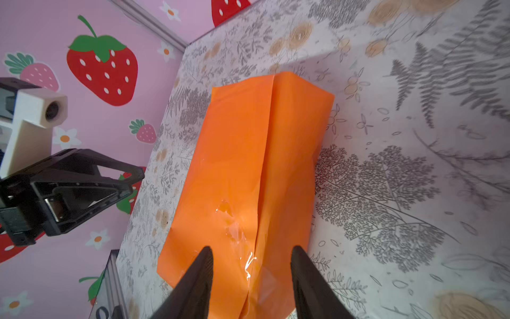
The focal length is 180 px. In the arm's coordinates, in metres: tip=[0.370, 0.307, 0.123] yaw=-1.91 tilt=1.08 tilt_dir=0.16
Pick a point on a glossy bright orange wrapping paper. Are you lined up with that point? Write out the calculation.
Glossy bright orange wrapping paper: at (245, 210)
Going straight down, the gripper lands at: (329, 252)
Offset right in the picture ≈ -0.032 m
Offset up in the picture ≈ 0.029 m
Picture right, in the arm's axes = (cos(yaw), sin(yaw)) = (cos(-1.91), sin(-1.91)) = (-0.333, -0.943)
Picture up, in the arm's axes = (-sin(yaw), cos(yaw)) = (0.943, -0.333)
Move = offset right × picture right + offset up × picture up = -0.032 × (-0.333, -0.943) + 0.029 × (0.943, -0.333) = (0.038, 0.021) m
New position = tip + move = (0.370, 0.307) + (0.038, 0.021) = (0.408, 0.328) m
Distance to move = √(0.038² + 0.021²) = 0.043 m
Lined up (within 0.02 m)? 0.043 ≥ 0.02, so no
